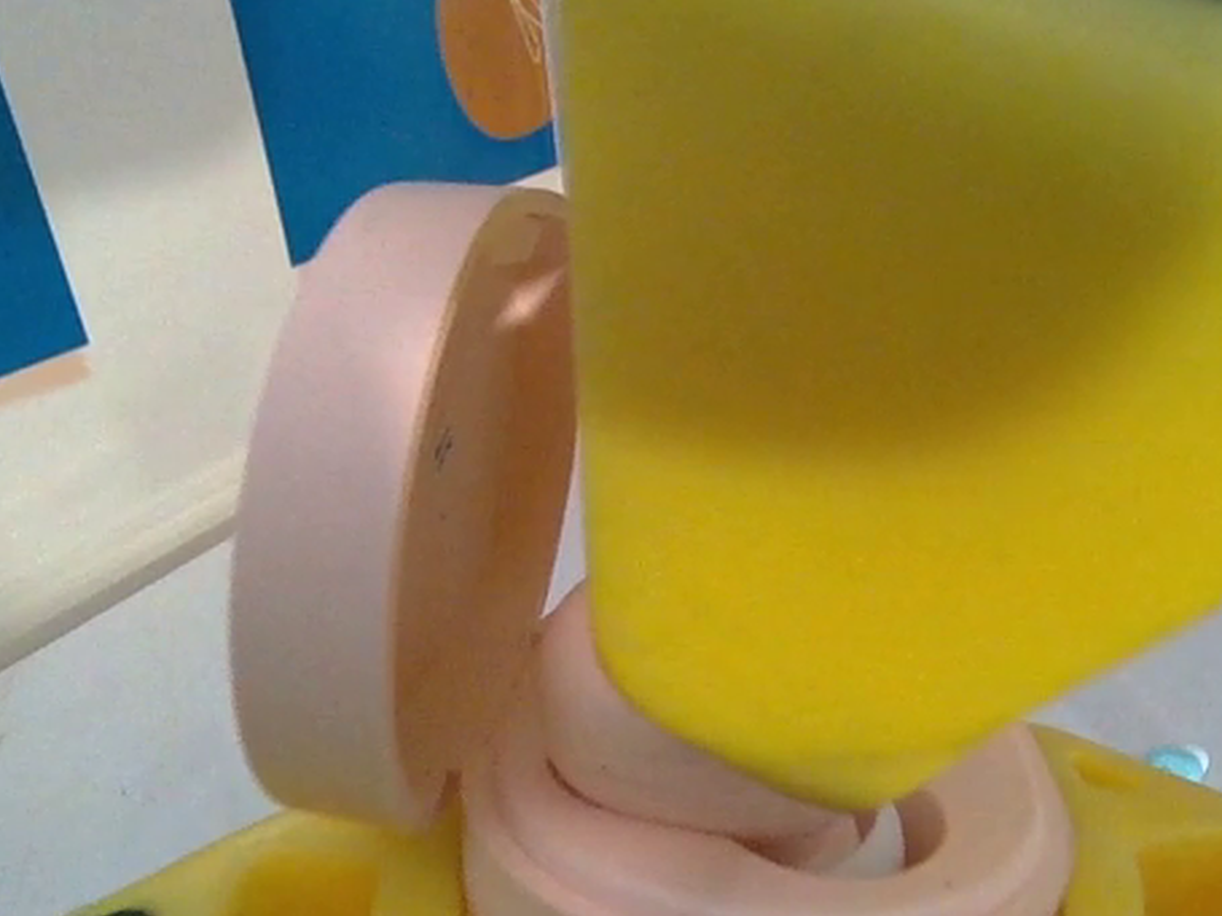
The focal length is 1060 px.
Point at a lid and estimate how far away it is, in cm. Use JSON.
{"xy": [409, 460], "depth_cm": 4.9}
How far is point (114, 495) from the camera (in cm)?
55.5
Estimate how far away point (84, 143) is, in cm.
50.9
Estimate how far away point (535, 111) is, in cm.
79.1
